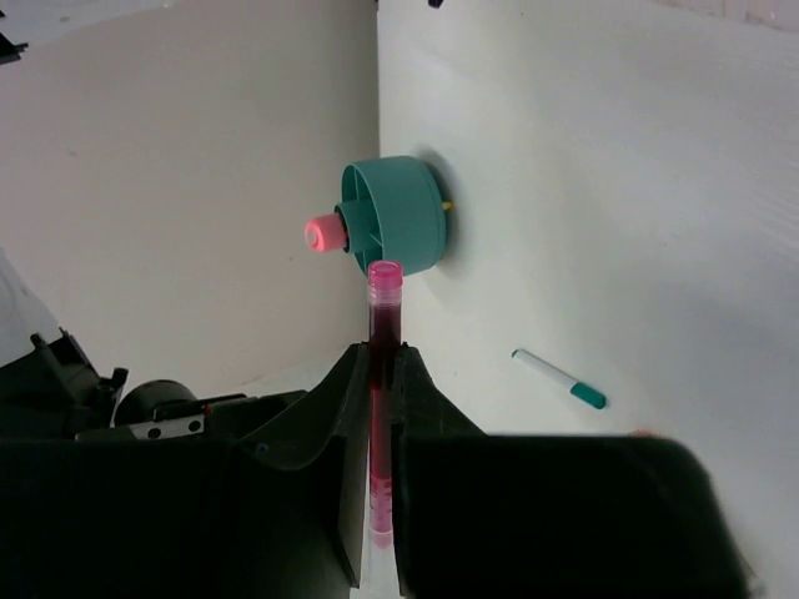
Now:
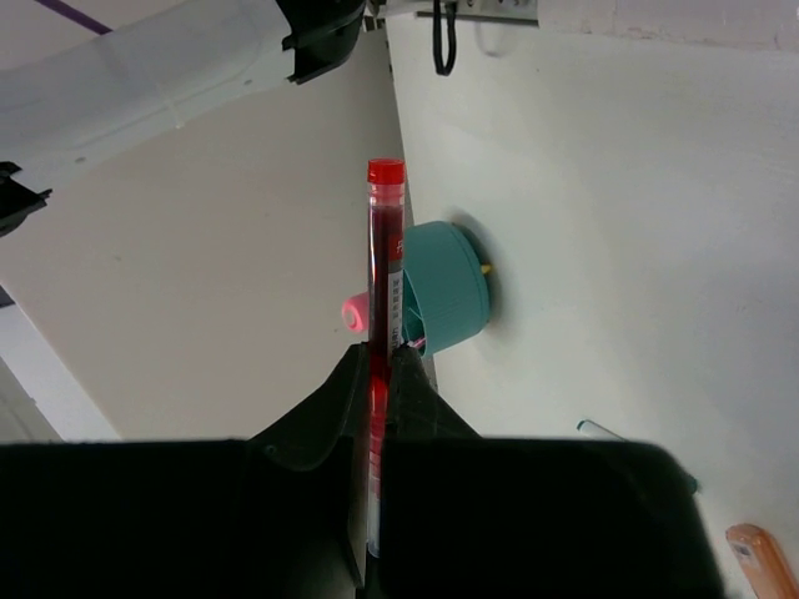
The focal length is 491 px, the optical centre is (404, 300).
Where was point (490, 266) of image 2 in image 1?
[450, 203]
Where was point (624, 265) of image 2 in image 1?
[574, 208]
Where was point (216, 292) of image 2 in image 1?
[172, 201]
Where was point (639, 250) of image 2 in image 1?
[589, 195]
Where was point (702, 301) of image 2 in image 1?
[634, 243]
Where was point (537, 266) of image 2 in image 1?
[496, 206]
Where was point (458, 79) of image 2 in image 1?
[446, 11]
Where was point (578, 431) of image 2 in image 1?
[513, 358]
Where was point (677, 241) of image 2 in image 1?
[622, 189]
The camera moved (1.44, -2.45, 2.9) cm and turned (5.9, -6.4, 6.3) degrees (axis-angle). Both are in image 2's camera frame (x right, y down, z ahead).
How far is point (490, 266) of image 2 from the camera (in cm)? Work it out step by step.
In image 1: (450, 203)
Lens distortion: small
With the camera's turn undone = (450, 203) rotated by (-5.9, 6.4, -6.3) degrees = (497, 246)
Disparity in y = 246 - 266 = -20 px
Pixels from centre = 246 - 300 = -54 px
Depth = (focal length × move down - pixels from centre × move ahead) / disparity = (491 × (-2.45) - (-54) × 2.9) / (-20) = (-1202.95 - (-156.6)) / (-20) = -1046.35 / (-20) = 52.3 cm
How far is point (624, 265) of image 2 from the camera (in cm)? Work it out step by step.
In image 1: (574, 208)
Lens distortion: small
With the camera's turn undone = (574, 208) rotated by (-5.9, 6.4, -6.3) degrees = (626, 235)
Disparity in y = 235 - 265 = -30 px
Pixels from centre = 235 - 300 = -65 px
Depth = (focal length × move down - pixels from centre × move ahead) / disparity = (491 × (-2.45) - (-65) × 2.9) / (-30) = (-1202.95 - (-188.5)) / (-30) = -1014.45 / (-30) = 33.8 cm
